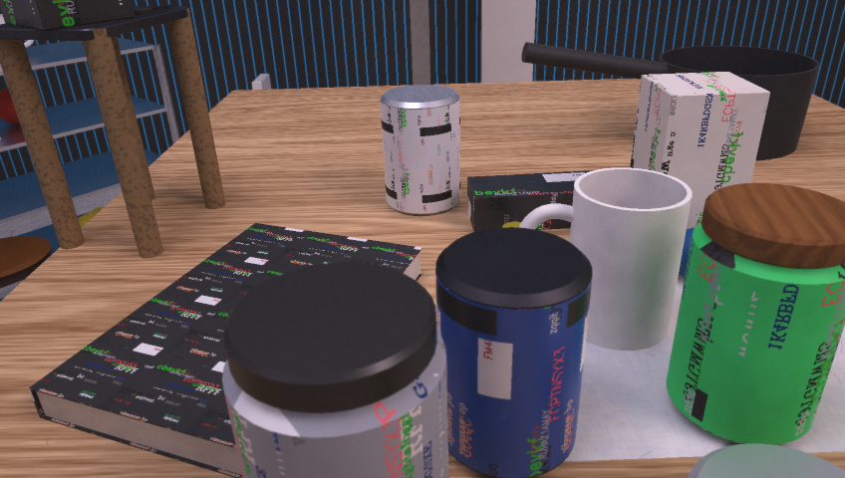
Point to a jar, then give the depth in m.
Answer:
[759,312], 0.299 m

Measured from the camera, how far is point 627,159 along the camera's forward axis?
0.73 meters

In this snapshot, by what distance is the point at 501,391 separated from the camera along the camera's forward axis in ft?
0.96

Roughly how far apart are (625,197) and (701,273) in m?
0.13

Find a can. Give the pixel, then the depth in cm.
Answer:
(512,348), 28.2 cm

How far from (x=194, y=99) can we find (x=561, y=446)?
453 mm

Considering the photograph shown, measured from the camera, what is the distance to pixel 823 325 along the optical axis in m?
0.30

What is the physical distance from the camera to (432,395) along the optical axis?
8.43 inches

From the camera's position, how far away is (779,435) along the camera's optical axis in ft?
1.07

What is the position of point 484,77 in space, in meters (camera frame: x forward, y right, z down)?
(2.378, 0.232, -0.604)

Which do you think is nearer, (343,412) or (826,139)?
(343,412)

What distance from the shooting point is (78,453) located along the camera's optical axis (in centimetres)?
34.9

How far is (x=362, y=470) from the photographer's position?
0.670ft

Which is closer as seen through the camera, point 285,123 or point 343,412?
point 343,412

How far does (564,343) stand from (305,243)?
0.28 metres

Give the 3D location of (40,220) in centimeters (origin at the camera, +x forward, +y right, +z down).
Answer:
(242.2, -145.2, -7.0)

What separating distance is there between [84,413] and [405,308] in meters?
0.24

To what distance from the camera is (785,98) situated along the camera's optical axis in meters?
0.68

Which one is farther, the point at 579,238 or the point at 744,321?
the point at 579,238
